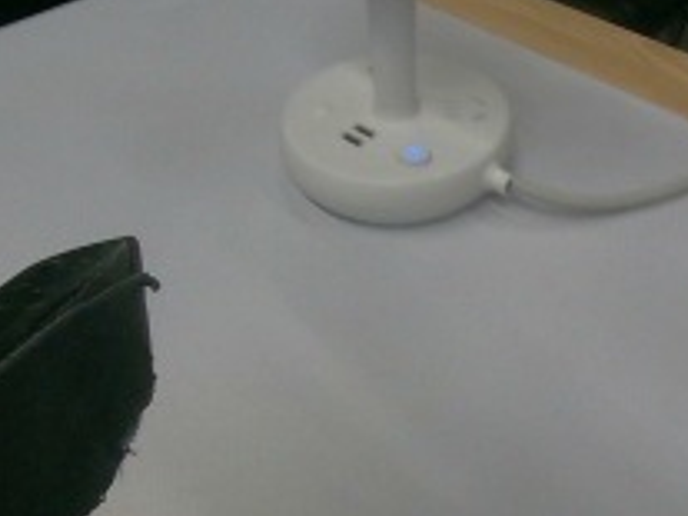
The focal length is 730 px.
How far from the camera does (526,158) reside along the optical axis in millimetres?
371

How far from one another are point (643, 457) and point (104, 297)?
0.22 meters

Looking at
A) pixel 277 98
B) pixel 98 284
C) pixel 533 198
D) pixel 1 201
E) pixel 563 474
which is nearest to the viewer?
pixel 98 284

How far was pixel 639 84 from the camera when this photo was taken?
44.6cm

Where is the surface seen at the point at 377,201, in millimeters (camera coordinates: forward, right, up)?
(328, 16, 26)

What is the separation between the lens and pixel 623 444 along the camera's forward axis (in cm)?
25.3

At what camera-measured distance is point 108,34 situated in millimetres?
500

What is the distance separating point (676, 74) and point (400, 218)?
24.7 centimetres

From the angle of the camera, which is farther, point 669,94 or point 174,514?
point 669,94

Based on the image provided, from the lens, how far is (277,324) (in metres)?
0.31

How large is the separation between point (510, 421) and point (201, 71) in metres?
0.30

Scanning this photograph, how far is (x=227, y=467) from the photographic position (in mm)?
265

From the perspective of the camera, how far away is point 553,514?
0.783 feet

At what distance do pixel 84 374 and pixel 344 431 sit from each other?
20.2cm

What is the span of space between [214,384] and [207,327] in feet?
0.10

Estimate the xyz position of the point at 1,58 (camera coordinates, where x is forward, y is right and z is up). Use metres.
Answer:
(0.487, -0.219, 0.130)

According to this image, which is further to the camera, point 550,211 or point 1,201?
point 1,201

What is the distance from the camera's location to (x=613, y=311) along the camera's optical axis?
29.6 centimetres

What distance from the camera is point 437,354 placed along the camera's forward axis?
11.41 inches

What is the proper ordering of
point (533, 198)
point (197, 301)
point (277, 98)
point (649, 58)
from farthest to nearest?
1. point (649, 58)
2. point (277, 98)
3. point (533, 198)
4. point (197, 301)

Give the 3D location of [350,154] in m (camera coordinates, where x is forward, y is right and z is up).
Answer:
(0.337, 0.004, 0.048)

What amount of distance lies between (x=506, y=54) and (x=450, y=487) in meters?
0.29

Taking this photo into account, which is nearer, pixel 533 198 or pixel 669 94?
pixel 533 198
